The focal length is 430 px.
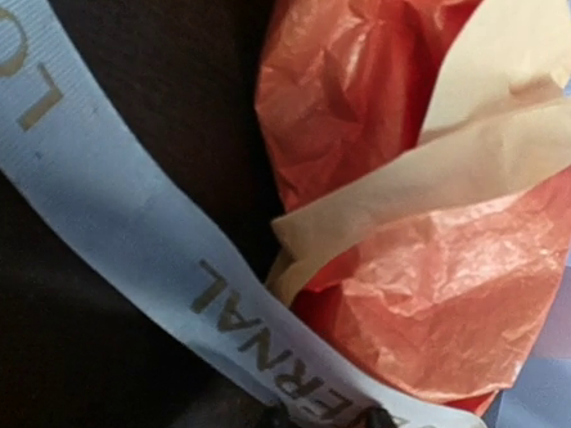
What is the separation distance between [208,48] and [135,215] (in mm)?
43

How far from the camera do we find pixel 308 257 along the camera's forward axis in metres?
0.089

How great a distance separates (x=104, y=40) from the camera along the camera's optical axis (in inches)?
2.93

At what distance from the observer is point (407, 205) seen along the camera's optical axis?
8.2 cm

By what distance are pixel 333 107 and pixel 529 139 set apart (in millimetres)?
48

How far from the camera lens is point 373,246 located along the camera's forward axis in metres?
0.086

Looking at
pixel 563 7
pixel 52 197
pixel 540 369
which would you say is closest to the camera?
pixel 52 197

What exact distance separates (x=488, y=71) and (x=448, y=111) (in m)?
0.017

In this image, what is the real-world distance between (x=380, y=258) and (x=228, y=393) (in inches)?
2.24

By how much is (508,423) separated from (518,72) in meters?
0.736

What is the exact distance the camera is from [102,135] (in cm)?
7.6

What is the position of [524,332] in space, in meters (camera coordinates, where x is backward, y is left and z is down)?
(-0.098, -0.062, 0.031)

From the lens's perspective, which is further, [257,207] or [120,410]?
[257,207]

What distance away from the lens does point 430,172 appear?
8.4 cm

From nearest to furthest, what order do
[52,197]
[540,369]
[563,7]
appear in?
[52,197] < [563,7] < [540,369]

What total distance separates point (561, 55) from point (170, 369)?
0.142 m

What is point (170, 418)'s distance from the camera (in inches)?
3.68

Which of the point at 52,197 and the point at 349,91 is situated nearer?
the point at 52,197

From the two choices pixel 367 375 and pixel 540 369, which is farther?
pixel 540 369

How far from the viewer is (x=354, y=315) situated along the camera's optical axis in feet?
0.293

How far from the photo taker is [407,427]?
9.3 centimetres

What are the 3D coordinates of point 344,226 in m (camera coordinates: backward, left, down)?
(-0.085, -0.012, 0.003)

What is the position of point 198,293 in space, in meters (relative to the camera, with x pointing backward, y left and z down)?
(-0.086, 0.018, 0.016)
